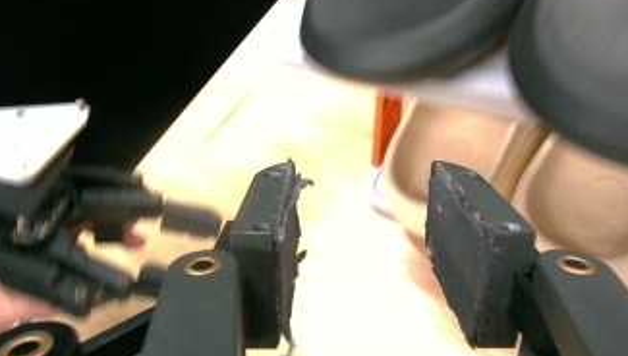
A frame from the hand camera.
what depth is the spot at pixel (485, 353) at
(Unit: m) 0.250 m
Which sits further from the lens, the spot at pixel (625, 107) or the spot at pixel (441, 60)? the spot at pixel (441, 60)
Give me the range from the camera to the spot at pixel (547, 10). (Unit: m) 0.131 m
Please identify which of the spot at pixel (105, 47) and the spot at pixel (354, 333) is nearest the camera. the spot at pixel (354, 333)
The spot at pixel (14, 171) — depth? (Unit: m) 0.214 m
